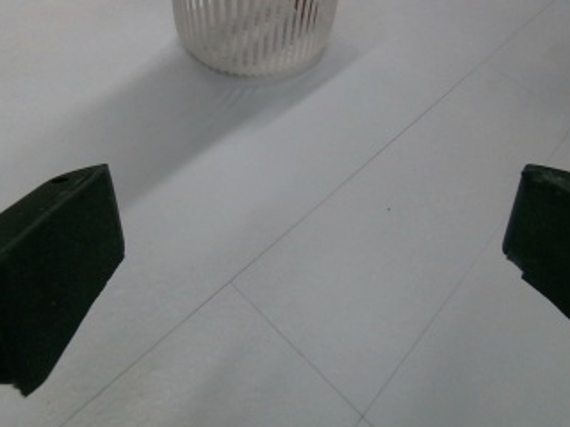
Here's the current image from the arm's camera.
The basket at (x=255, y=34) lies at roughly 25.7 centimeters from the camera.
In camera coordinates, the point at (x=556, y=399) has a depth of 19.8 centimeters.
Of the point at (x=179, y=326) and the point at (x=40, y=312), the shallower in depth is the point at (x=40, y=312).
